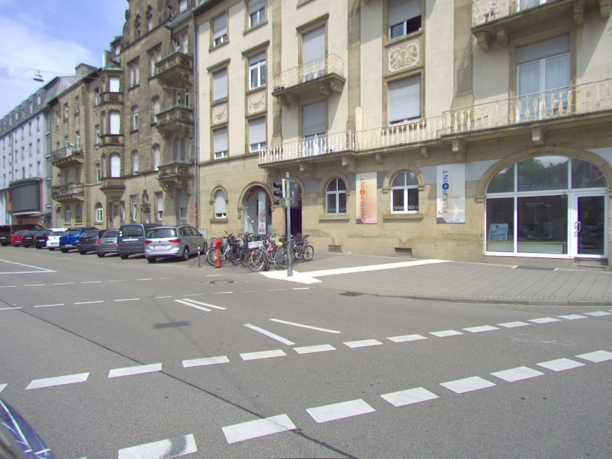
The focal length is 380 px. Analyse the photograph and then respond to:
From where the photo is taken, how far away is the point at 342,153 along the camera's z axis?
1682 centimetres

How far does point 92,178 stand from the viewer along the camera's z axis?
37.9m

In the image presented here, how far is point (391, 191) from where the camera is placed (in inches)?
648

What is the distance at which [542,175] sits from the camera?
12694 mm

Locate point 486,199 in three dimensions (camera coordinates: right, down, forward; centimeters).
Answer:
(663, -105, 1387)

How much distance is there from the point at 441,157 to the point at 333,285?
7451 mm

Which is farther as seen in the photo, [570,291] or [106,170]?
[106,170]

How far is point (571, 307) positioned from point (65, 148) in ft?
157

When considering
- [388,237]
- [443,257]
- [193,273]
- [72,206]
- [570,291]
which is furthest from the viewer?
[72,206]

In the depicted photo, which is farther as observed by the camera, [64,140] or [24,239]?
[64,140]

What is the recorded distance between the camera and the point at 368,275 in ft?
39.5

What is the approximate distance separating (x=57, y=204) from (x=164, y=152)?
80.0 ft

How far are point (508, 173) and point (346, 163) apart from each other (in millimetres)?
6485

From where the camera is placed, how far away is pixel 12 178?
2291 inches

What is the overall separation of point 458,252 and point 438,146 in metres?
4.10

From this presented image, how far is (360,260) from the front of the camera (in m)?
15.7

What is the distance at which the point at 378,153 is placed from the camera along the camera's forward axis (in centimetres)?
1626

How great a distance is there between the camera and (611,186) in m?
11.5

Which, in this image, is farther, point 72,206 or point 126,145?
point 72,206

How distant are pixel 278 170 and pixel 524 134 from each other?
39.1ft

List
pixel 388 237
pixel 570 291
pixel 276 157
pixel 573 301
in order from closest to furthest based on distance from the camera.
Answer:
pixel 573 301
pixel 570 291
pixel 388 237
pixel 276 157

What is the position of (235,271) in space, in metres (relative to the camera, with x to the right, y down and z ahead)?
(-2.55, 1.49, 14.01)

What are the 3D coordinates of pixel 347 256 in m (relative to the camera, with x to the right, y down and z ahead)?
(1.90, 1.18, 17.32)
